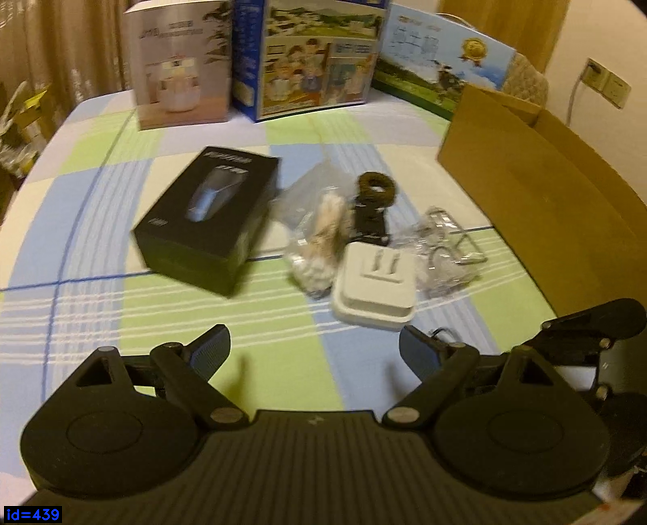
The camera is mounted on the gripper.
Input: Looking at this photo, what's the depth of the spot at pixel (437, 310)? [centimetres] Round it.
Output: 24
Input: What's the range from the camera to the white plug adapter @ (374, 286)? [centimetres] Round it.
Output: 21
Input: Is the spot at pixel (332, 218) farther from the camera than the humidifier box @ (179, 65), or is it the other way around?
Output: humidifier box @ (179, 65)
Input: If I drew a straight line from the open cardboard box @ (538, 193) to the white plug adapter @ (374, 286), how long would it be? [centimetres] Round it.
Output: 21
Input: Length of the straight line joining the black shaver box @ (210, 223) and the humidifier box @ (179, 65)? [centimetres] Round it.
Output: 25
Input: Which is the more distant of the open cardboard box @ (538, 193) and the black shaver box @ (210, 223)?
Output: open cardboard box
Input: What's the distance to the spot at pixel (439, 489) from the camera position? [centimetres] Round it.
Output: 4
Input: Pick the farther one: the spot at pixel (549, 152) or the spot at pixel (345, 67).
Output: spot at pixel (345, 67)
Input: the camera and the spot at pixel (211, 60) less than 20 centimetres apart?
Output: no
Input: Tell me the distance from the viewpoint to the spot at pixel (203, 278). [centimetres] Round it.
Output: 21
